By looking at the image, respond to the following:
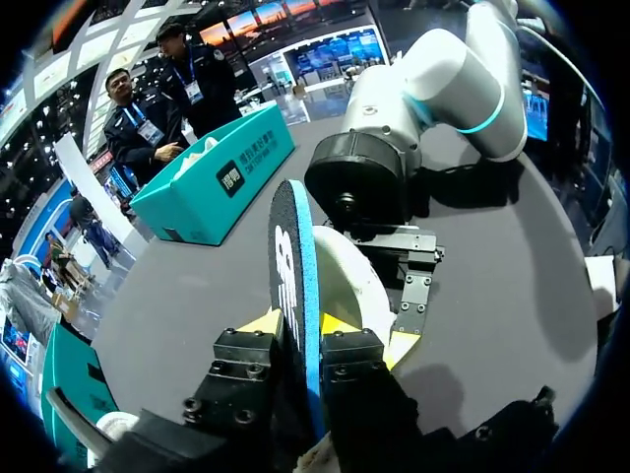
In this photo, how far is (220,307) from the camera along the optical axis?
253mm

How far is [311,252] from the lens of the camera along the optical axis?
8.4 centimetres

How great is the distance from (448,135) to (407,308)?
46.2 cm

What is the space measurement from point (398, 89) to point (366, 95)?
42mm

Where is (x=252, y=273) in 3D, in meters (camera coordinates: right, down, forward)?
(-0.077, 0.052, 0.279)

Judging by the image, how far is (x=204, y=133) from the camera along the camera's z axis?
1075 mm

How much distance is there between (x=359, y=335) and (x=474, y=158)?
0.409 m

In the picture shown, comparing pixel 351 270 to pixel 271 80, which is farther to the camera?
pixel 271 80

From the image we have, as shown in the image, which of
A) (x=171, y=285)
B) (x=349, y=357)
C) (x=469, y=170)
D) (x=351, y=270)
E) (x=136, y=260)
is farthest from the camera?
(x=136, y=260)

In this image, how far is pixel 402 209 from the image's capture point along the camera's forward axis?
0.140 m

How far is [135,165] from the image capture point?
31.99 inches

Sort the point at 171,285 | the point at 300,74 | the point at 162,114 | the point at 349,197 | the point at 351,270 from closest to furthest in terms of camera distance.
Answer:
the point at 351,270 → the point at 349,197 → the point at 171,285 → the point at 162,114 → the point at 300,74

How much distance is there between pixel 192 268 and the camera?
334 mm

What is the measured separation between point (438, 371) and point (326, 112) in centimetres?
429.2

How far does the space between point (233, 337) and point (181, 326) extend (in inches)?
9.66

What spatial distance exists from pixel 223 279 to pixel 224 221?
11.5cm

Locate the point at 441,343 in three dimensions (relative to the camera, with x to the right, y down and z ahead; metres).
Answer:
(0.118, 0.095, 0.139)

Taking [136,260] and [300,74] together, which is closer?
[136,260]

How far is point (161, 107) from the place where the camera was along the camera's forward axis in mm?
821

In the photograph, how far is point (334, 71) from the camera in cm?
394.1

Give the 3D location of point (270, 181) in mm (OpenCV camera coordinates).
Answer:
(-86, -122, 455)

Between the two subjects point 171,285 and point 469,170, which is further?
point 171,285

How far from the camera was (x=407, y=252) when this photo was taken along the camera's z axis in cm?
14.1
